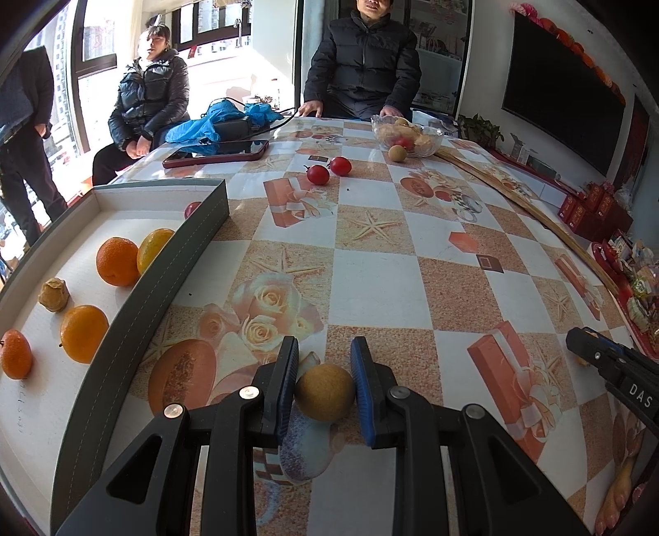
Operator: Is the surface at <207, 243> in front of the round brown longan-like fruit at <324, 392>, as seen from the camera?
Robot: No
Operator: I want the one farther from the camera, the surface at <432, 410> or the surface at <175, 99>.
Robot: The surface at <175, 99> is further.
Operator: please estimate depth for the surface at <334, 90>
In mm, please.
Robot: It's about 966 millimeters away.
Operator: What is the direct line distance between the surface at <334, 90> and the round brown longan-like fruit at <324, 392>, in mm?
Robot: I get 1297 millimeters.
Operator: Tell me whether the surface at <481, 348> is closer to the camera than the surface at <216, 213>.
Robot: Yes
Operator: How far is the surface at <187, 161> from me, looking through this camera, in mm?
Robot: Somewhere near 298 millimeters.
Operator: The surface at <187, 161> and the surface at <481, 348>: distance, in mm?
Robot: It's about 401 millimeters.
